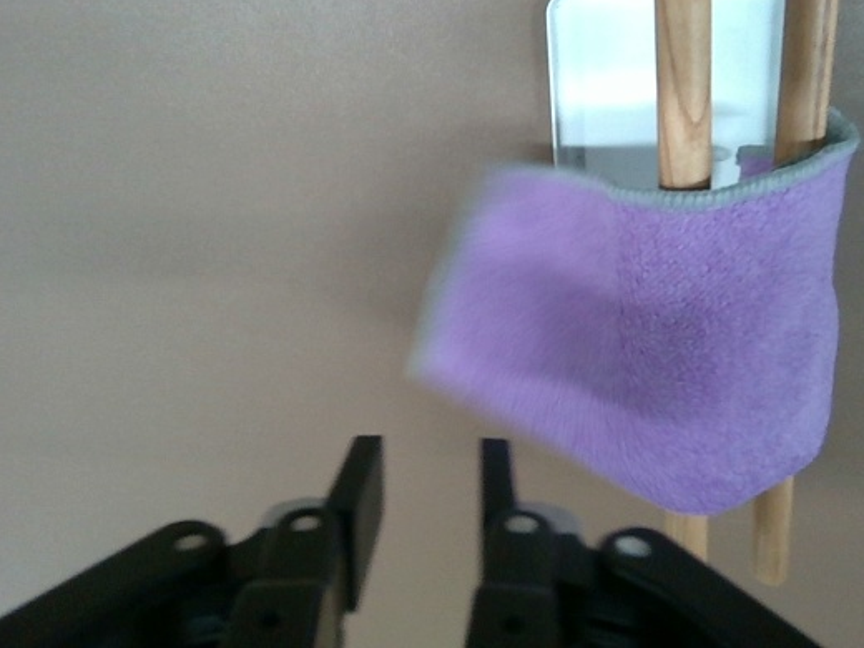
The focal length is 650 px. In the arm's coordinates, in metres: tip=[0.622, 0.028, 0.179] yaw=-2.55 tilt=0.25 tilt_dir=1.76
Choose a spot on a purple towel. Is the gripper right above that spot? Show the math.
Purple towel: pixel (648, 331)
Where the gripper would land: (465, 350)
Error right in the image ≈ 0.060 m
Error up in the image ≈ 0.028 m
Image right, in the arm's axes = (cos(yaw), sin(yaw)) = (cos(-2.55), sin(-2.55)) = (-0.830, -0.558)
Image up, in the arm's axes = (-sin(yaw), cos(yaw)) = (0.558, -0.830)
Move = error right × image right + error up × image up = 0.060 × (-0.830, -0.558) + 0.028 × (0.558, -0.830) = (-0.034, -0.057) m
Target = tip + move = (0.622, 0.028) + (-0.034, -0.057) = (0.588, -0.029) m
Distance to move = √((-0.034)² + (-0.057)²) = 0.066 m
Lined up (within 0.02 m)? 0.066 ≥ 0.02, so no
